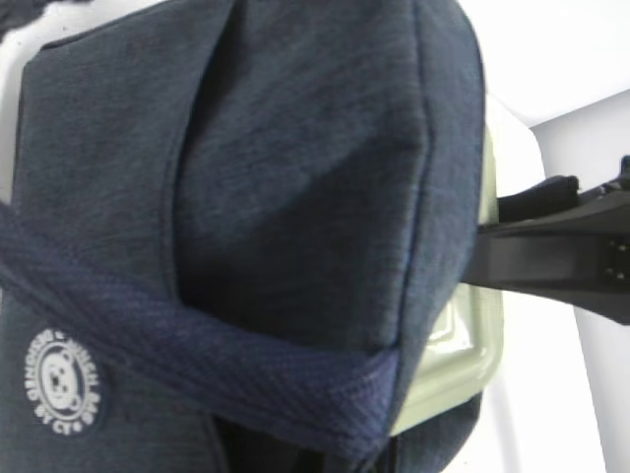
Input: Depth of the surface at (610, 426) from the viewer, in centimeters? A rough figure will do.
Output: 56 centimeters
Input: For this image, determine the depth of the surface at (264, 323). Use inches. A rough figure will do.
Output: 5 inches
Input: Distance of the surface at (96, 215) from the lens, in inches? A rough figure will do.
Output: 7 inches
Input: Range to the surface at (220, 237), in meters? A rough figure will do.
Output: 0.14 meters
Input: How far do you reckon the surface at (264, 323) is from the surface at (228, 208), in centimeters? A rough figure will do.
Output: 4 centimeters
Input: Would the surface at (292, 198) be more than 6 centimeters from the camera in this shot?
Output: Yep
